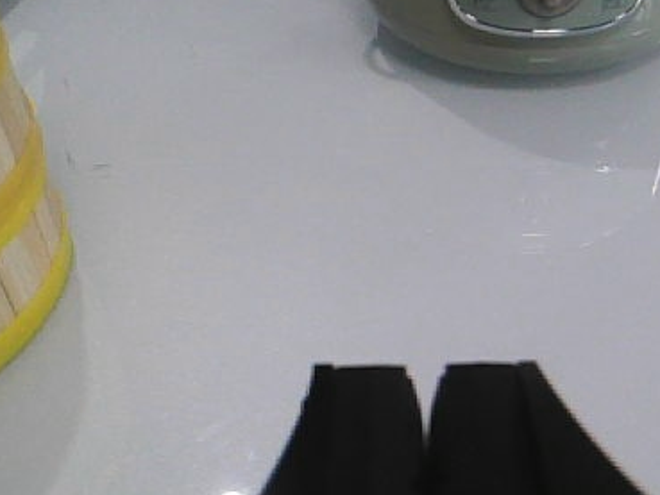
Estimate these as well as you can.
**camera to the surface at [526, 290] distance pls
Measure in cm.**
42.8 centimeters

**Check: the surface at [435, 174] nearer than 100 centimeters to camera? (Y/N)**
Y

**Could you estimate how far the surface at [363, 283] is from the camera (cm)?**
44.6 centimeters

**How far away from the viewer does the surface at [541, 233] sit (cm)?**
46.1 centimeters

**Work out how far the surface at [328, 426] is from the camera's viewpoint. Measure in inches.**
4.0 inches

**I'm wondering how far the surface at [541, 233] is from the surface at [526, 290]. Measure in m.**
0.046 meters

